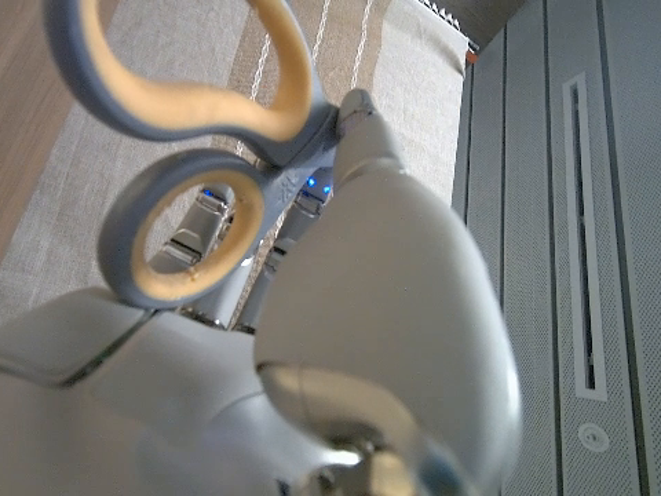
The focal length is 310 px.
Distance of the point at (x=468, y=183) from the lens?
Around 65.6 in.
In this picture, how far from the camera is the point at (x=657, y=471)?
About 36.6 in.
Can you estimate how far the point at (x=657, y=471) is from the point at (x=610, y=22)?
I get 59.2 in.
From where the camera is, is the point at (x=24, y=163) the more distant one compared to the point at (x=550, y=385)?
no
Which lies at the greater depth: the point at (x=606, y=21) or the point at (x=606, y=358)?
It would be the point at (x=606, y=21).
